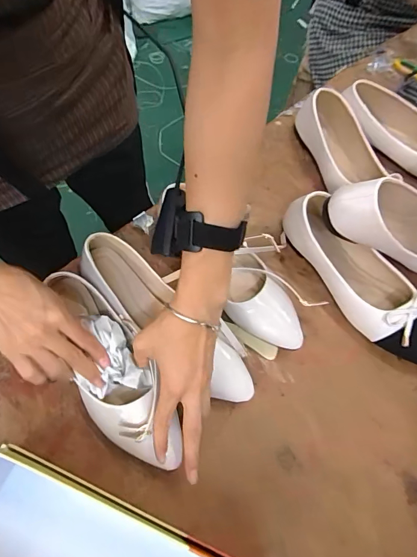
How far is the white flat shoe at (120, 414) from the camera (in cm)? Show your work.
Edge pixels: (67, 272), (156, 467)
Real size across the view ≈ 23.9 cm
Apparent size = √((156 − 67)² + (467 − 272)²) = 214 px
Focal length ≈ 370 px
Depth = focal length × real size / apparent size = 370 × 23.9 / 214 = 41.3 cm
